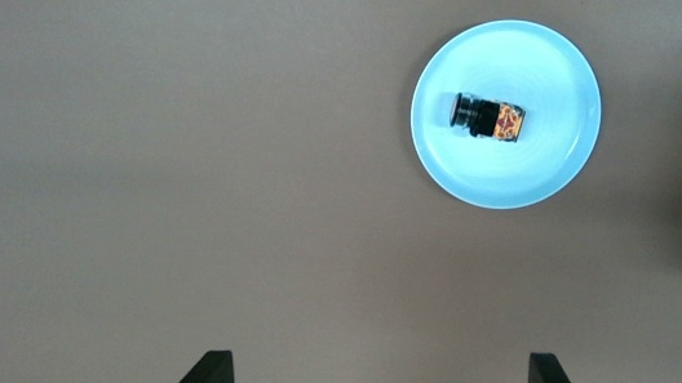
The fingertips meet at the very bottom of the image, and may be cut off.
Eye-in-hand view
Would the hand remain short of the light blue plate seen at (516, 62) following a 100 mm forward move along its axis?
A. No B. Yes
B
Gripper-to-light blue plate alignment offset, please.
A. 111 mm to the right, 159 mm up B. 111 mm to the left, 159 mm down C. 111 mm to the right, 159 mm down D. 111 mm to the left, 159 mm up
A
